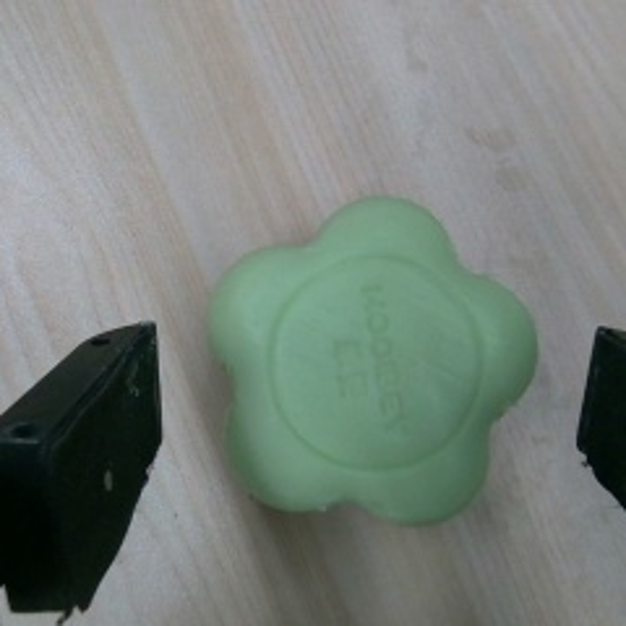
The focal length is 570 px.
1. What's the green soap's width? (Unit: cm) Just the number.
5.9
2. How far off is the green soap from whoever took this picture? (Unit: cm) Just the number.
10.2
